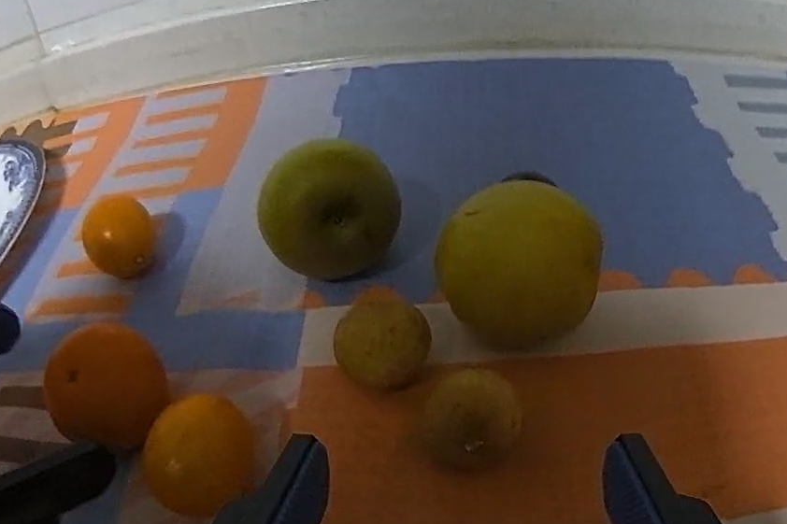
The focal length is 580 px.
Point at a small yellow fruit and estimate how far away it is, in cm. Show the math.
Pixel: (472, 418)
Opposite edges: (457, 468), (485, 370)
Size in the image = √((485 − 457)² + (468 − 370)²) = 102 px
Real size ≈ 2.6 cm
Distance from the camera = focal length × real size ÷ size in the image = 580 × 2.6 ÷ 102 = 14.8 cm
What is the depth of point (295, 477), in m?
0.099
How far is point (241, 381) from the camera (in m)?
0.174
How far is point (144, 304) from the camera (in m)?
0.198
